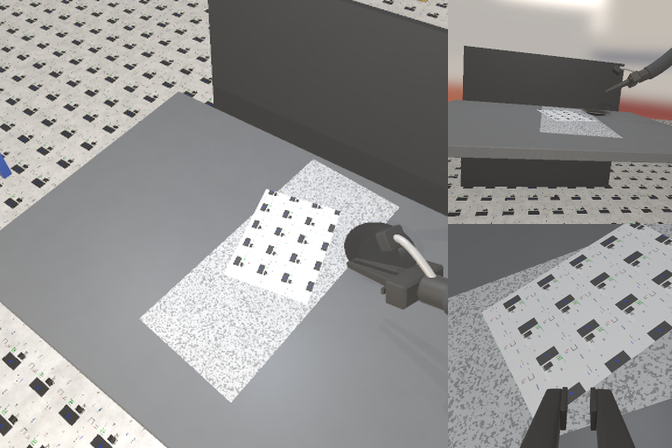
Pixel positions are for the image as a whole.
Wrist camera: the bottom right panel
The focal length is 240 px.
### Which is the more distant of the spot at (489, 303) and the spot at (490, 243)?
I think the spot at (490, 243).

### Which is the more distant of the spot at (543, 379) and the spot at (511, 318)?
I think the spot at (511, 318).

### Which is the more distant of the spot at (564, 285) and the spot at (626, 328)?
I think the spot at (564, 285).

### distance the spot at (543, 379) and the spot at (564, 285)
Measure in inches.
Looks like 5.9 inches.

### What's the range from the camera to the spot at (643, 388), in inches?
The camera is 9.2 inches from the spot at (643, 388).

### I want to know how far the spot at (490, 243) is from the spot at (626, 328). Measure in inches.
Straight line: 14.0 inches.

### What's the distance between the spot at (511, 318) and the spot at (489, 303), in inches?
Just about 2.4 inches.

